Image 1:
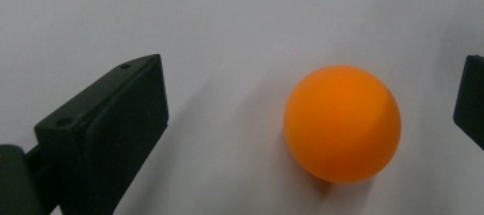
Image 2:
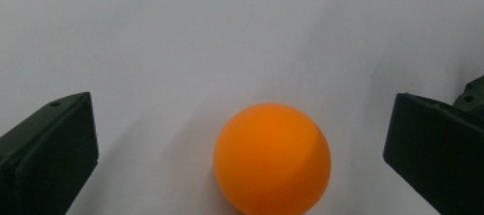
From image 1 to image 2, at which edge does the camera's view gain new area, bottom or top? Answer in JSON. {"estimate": "top"}
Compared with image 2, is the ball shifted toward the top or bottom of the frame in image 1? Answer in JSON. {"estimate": "top"}
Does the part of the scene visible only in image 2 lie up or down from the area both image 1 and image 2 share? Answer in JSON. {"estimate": "up"}
